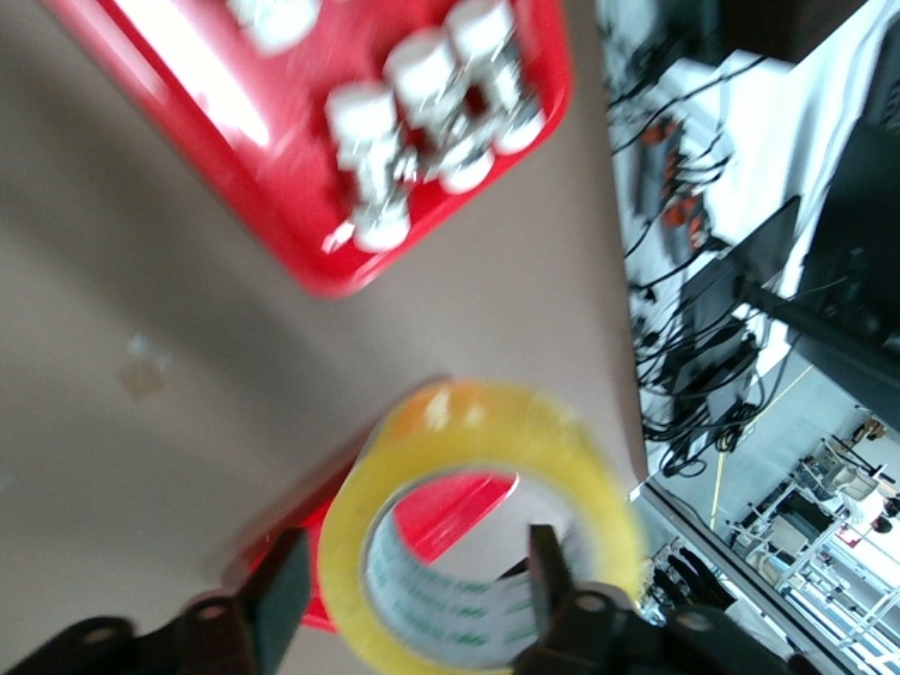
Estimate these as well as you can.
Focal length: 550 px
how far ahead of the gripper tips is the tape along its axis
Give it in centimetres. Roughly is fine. 7 cm
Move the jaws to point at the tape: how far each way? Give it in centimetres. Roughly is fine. 1 cm left; 7 cm down
